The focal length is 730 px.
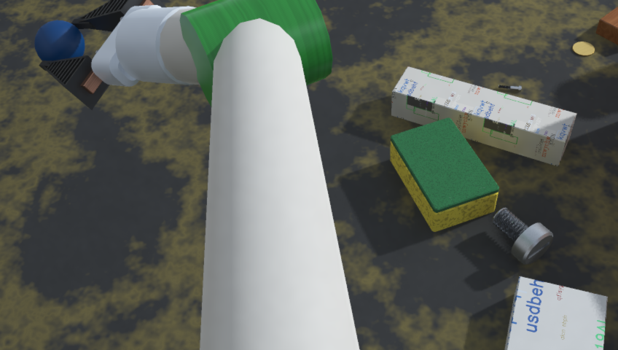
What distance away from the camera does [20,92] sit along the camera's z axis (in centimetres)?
86.9

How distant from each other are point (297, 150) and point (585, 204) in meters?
0.487

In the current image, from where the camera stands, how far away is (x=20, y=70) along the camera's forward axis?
2.941 feet

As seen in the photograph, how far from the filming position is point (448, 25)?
0.896 meters

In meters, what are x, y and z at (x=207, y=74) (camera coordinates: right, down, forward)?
(-0.061, -0.060, 0.437)

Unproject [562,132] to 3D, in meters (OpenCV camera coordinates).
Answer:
(0.250, -0.042, 0.719)

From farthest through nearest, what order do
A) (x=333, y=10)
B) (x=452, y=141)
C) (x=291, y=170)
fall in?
(x=333, y=10) → (x=452, y=141) → (x=291, y=170)

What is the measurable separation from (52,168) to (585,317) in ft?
1.809

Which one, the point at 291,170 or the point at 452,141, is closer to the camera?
the point at 291,170

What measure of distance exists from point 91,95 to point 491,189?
0.365 metres

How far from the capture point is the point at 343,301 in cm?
23.8

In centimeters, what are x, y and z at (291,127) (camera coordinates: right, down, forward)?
(-0.8, -2.1, 32.0)

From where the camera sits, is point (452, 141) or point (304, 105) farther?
point (452, 141)

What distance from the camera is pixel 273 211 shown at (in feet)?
0.855

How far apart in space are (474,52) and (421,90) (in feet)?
0.422

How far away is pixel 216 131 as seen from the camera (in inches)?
13.16

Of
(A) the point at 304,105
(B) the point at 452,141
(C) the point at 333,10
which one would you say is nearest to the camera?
(A) the point at 304,105

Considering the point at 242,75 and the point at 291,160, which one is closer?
the point at 291,160

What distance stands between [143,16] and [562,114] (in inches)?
17.14

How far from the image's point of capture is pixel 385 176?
29.37 inches

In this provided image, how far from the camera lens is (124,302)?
670 millimetres

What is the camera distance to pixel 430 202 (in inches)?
26.59

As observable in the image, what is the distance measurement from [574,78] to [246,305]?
693 mm
